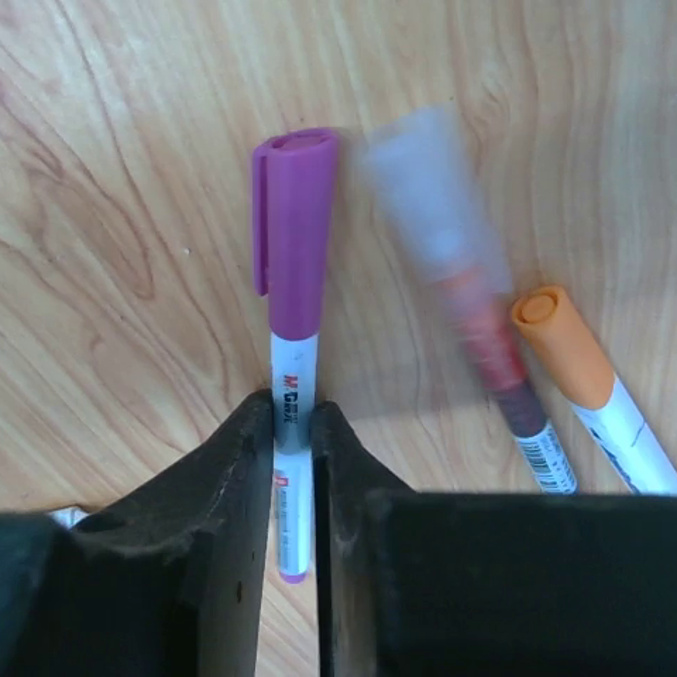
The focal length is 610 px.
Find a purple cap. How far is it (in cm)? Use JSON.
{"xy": [296, 155], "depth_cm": 10.1}
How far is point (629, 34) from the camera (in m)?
0.097
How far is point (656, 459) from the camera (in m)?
0.153
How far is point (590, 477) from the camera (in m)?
0.171
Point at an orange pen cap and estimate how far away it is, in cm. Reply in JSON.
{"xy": [546, 318], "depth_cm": 12.5}
